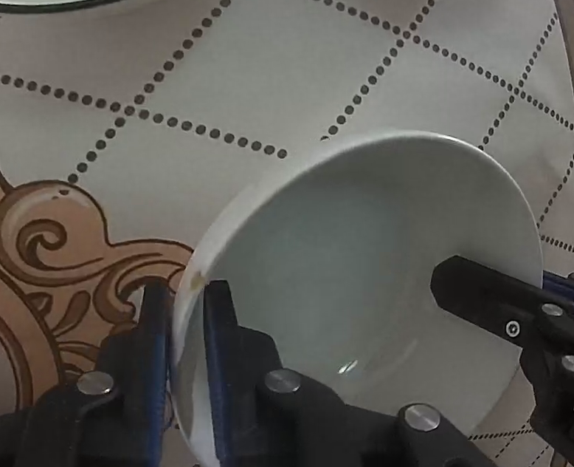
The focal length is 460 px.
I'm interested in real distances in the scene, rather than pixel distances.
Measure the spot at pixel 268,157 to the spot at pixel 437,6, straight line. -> 9 cm.
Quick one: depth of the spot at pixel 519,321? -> 12 cm.
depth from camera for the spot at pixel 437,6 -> 16 cm.
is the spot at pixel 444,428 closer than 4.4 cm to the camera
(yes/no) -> No.
